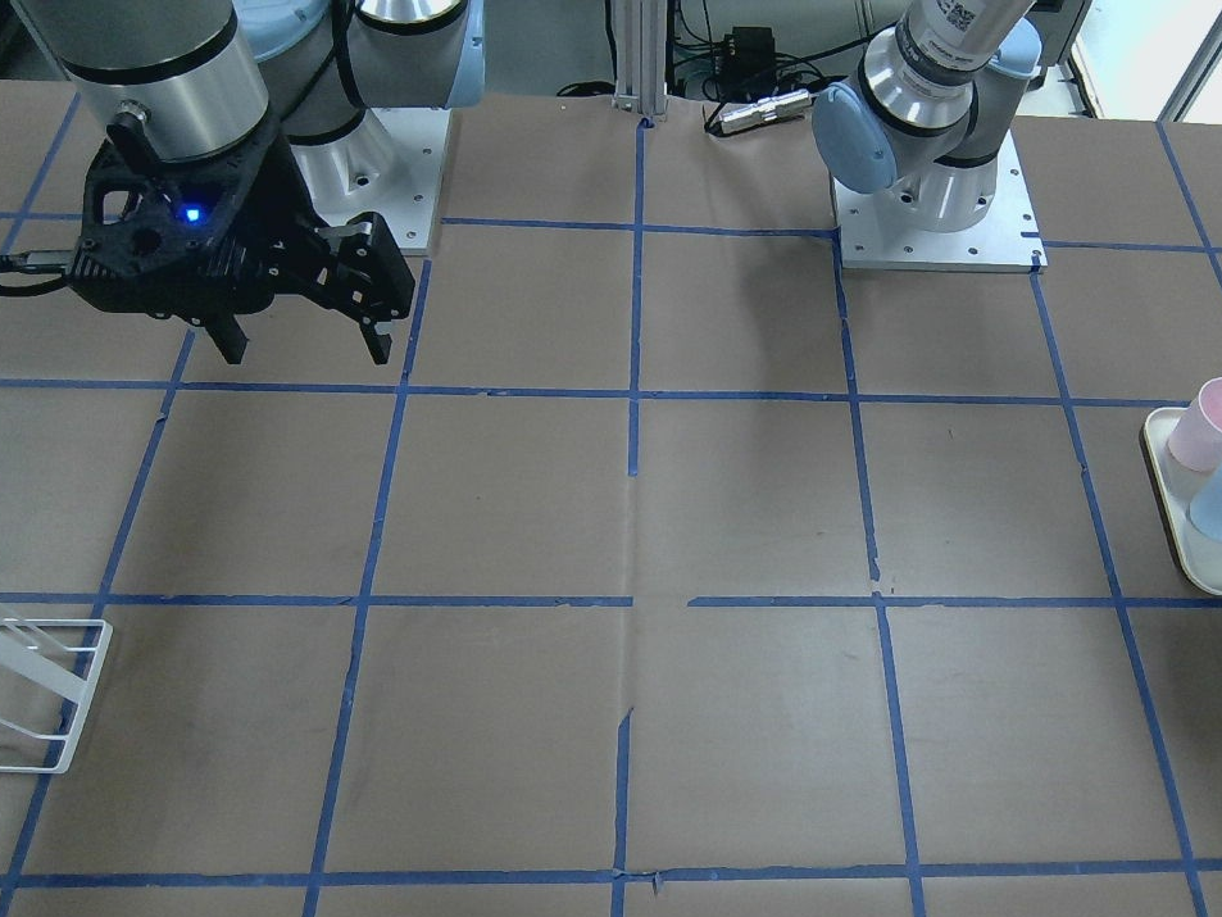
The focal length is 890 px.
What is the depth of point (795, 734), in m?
0.799
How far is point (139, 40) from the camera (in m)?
0.362
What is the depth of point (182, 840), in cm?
73.1
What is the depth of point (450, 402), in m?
0.955
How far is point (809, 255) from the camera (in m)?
1.084
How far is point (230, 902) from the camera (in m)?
0.713
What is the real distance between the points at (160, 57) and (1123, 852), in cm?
85.9
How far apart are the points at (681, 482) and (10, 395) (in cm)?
71.1
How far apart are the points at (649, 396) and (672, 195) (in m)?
0.302
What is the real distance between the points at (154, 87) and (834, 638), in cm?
66.7
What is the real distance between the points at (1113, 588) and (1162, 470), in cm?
15.9
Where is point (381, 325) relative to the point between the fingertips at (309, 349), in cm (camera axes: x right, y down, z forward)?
5.6, -1.1, -3.0
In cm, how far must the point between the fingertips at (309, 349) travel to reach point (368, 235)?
12.0
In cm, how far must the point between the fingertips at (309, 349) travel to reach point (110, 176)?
17.1
